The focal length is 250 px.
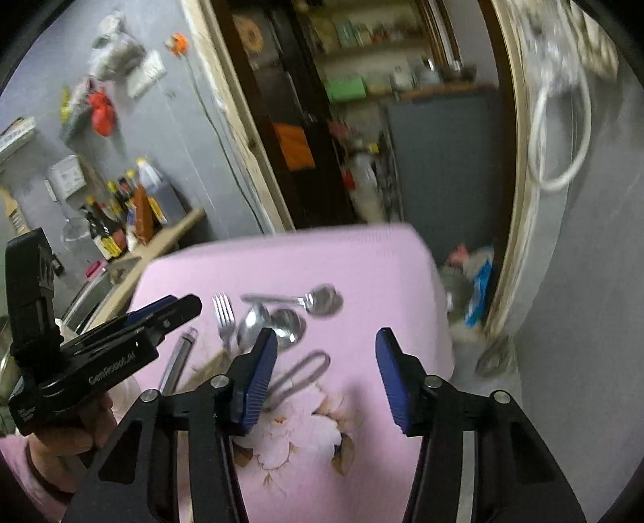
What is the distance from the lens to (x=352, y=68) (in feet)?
4.239

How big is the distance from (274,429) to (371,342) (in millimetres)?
110

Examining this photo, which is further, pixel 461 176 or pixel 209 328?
pixel 461 176

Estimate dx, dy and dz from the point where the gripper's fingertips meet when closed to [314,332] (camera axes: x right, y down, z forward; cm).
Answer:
(-1.1, 2.2, 10.3)

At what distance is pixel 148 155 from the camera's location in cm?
59.1

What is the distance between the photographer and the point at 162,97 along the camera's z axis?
17.72 inches

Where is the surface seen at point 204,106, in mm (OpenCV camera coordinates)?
(-310, -423, 475)

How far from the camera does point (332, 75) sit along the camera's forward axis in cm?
134.9

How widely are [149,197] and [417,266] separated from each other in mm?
745

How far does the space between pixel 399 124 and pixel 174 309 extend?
858 millimetres

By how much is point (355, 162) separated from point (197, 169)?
1.066 metres

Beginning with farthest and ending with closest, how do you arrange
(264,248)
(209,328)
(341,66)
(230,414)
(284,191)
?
(341,66) > (284,191) > (264,248) > (209,328) > (230,414)

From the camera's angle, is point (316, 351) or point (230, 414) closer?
point (230, 414)

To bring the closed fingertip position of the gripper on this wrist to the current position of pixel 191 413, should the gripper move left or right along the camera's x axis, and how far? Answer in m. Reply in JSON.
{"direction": "left", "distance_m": 0.042}

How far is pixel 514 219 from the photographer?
0.529 m

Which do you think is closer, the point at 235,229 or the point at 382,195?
the point at 235,229

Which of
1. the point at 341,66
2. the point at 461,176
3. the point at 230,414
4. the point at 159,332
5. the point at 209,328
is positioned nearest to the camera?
the point at 230,414

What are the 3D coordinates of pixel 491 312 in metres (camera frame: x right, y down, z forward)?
(0.677, 0.167, 0.832)

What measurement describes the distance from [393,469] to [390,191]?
1550mm

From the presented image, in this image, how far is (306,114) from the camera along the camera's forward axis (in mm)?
1156

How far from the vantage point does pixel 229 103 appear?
476 mm

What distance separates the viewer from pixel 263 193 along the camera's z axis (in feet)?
2.094

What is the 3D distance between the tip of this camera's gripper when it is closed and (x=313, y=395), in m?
0.084

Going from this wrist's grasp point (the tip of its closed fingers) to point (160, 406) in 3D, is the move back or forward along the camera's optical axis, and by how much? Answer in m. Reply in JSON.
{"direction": "back", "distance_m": 0.069}

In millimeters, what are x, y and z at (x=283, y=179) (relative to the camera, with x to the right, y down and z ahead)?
(-122, -273, 691)

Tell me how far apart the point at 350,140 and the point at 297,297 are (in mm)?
1666

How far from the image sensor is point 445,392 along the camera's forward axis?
0.070 m
